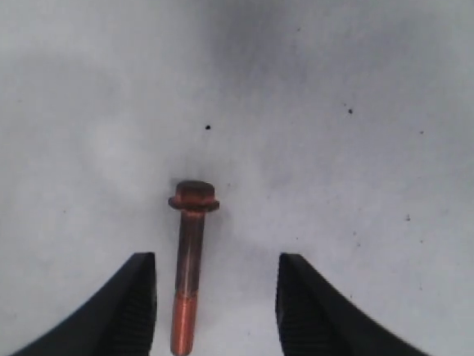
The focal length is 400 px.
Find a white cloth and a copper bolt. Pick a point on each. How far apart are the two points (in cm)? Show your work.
White cloth: pixel (360, 76), depth ≈ 16.9 cm
Copper bolt: pixel (190, 266), depth ≈ 17.0 cm
Difference in the image plane ≈ 10.6 cm
Depth difference = 17.0 - 16.9 = 0.1 cm
Straight-line distance = √(difference in the image plane² + depth difference²) = √(10.6² + 0.1²) = 10.6 cm
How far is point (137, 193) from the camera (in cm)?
17.6
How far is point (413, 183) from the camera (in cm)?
17.0
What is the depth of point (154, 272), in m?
0.116
